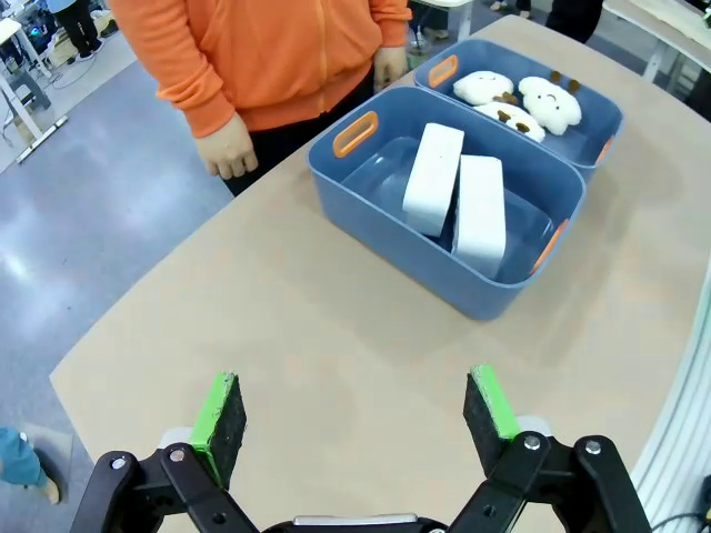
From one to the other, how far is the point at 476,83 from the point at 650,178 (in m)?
0.327

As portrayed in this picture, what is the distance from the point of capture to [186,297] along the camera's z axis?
0.454 meters

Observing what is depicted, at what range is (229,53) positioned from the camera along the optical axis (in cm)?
47.9

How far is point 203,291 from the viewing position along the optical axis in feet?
1.499

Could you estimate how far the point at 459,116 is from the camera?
0.471 meters

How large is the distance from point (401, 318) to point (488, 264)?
109 mm

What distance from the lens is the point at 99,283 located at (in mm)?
1538

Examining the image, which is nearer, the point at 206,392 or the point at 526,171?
the point at 206,392

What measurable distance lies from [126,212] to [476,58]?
174.7 cm

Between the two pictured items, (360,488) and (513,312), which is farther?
(513,312)

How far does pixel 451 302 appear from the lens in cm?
42.3

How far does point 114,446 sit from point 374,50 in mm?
688

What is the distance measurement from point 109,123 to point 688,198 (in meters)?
2.845

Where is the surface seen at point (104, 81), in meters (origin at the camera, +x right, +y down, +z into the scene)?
(-1.971, -1.504, 2.492)

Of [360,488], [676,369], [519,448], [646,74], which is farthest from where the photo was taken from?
[646,74]

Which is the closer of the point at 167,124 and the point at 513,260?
the point at 513,260

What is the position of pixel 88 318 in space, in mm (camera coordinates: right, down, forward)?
(-1142, 195, 1456)

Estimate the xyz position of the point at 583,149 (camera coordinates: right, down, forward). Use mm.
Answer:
(355, -191, 537)

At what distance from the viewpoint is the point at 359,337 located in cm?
42.2

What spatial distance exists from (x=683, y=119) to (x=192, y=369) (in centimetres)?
99.7

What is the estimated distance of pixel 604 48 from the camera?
2357 mm

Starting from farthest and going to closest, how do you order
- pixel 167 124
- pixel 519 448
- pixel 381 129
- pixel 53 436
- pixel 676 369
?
pixel 167 124 > pixel 53 436 > pixel 381 129 > pixel 676 369 > pixel 519 448

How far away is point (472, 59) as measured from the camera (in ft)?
1.918
